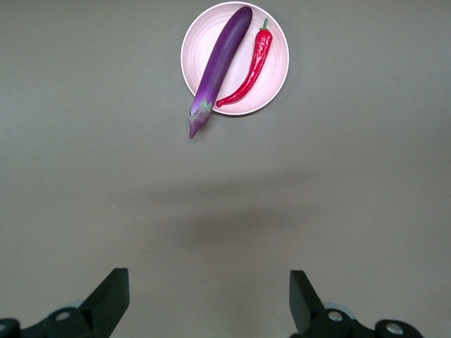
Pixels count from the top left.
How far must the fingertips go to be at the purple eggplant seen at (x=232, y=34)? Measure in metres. ~0.433 metres
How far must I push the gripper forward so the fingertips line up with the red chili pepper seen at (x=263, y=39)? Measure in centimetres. ~34.9 centimetres
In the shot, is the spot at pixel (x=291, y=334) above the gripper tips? no
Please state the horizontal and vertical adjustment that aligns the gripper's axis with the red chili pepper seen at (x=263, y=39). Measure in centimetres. 7.5 centimetres to the right, 27.2 centimetres up
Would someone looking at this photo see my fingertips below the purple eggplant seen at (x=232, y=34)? yes
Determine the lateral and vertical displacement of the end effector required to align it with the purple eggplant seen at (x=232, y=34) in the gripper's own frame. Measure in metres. 0.019 metres to the right, 0.274 metres up
